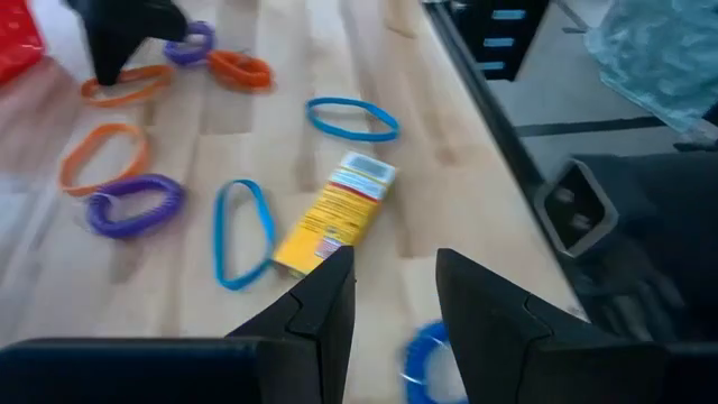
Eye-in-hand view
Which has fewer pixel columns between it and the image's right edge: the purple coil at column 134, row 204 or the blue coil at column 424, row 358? The blue coil
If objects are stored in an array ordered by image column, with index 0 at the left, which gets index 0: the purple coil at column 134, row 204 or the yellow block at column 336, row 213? The purple coil
